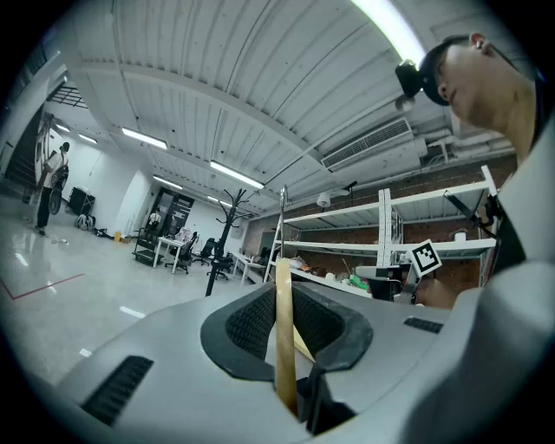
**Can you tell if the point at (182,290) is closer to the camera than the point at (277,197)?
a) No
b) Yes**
b

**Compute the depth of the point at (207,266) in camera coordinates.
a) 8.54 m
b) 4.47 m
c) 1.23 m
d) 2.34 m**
b

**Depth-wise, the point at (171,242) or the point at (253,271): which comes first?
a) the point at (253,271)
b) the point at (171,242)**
b

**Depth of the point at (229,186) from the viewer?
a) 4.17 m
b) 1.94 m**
a

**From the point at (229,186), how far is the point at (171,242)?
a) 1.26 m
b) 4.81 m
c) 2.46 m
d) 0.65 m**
c

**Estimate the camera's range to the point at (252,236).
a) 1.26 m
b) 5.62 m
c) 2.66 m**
b

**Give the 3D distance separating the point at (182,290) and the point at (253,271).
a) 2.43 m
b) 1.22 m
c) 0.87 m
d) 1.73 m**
a

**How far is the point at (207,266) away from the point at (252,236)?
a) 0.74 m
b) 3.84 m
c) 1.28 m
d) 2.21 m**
d

